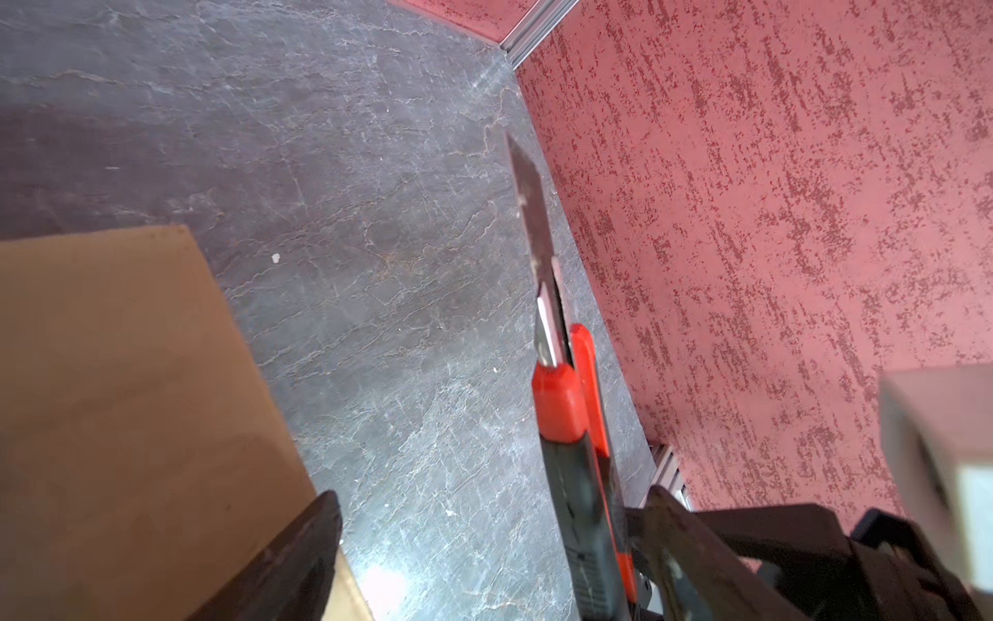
[request] which way to nudge the arm for the red-and-black utility knife, left or right
A. right
B. left
[reply] A
[request] Find how much the red-and-black utility knife is above or below the end effector axis, per the wrist camera.
[reply] up 0.7 cm
